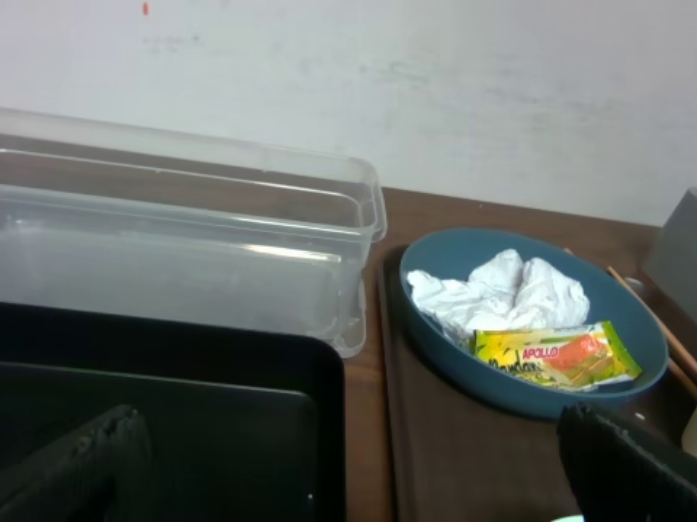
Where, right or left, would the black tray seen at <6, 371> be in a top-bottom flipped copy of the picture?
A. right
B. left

B. left

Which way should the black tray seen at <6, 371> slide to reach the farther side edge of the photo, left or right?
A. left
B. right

B. right

